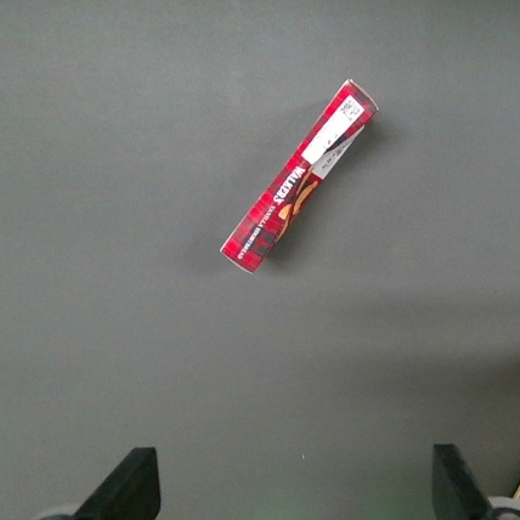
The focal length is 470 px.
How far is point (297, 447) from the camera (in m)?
0.654
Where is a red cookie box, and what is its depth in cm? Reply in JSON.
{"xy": [299, 177], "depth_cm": 46.4}
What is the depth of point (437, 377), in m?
0.625
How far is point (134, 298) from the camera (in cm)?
60.2
